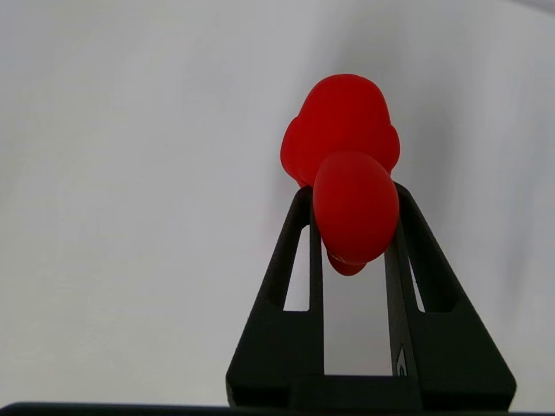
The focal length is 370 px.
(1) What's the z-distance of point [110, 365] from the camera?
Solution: 22.6 centimeters.
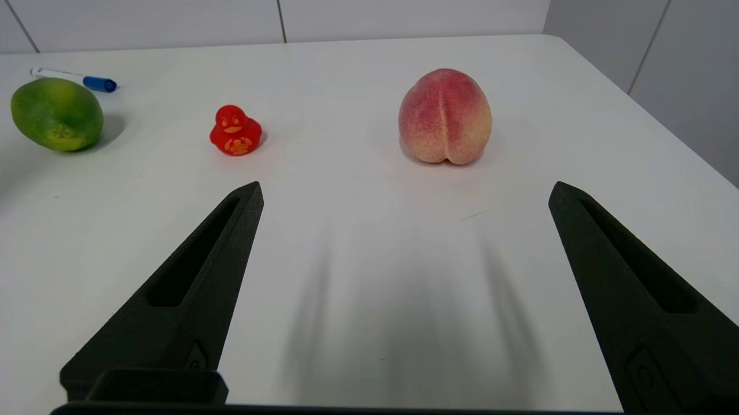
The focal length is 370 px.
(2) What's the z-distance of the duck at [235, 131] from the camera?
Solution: 30.9 centimeters.
